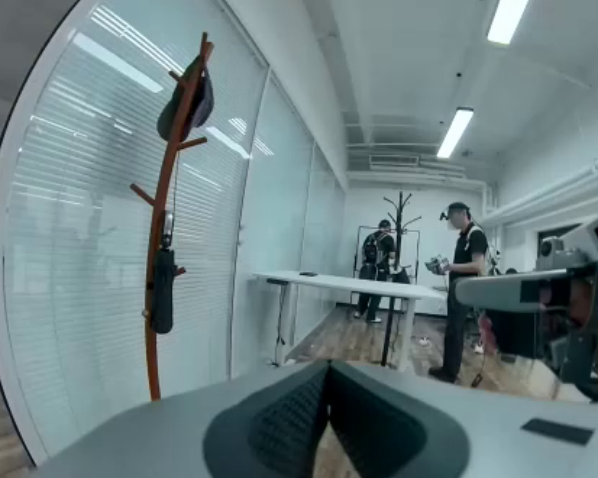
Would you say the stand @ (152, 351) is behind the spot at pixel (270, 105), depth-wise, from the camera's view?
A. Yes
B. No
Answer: B
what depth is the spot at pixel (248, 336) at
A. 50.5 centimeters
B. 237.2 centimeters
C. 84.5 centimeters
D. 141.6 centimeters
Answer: D
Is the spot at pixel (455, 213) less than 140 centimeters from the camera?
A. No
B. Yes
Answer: A
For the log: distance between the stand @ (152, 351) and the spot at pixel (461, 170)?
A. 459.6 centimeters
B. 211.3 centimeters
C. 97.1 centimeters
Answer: A
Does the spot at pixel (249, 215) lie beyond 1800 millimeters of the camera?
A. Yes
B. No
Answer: B
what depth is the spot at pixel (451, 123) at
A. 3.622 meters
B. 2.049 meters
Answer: B
